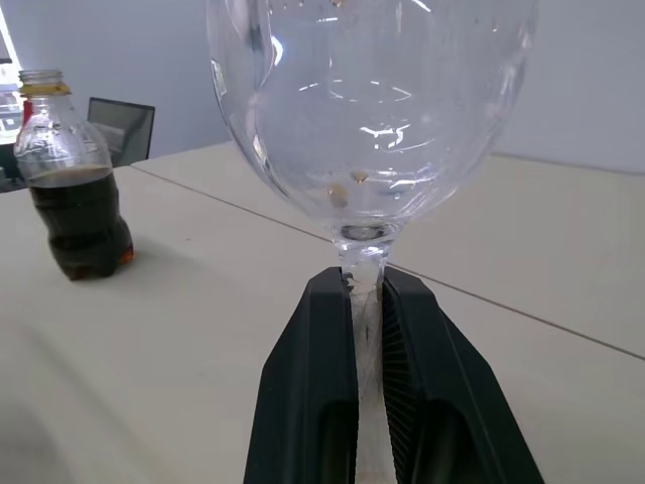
the point at (411, 216) z-depth (mm) = 100
true distance the point at (508, 304) to the point at (134, 263) (mm) = 316
the point at (90, 185)/the point at (380, 354) closer to camera = point at (380, 354)
the point at (117, 294) camera distance (mm) = 321
lens-to-point at (134, 263) distance (mm) = 364
farther from viewpoint the point at (349, 280) vs the point at (508, 304) = point at (508, 304)
dist the point at (349, 280) to the point at (90, 185) (mm) = 290
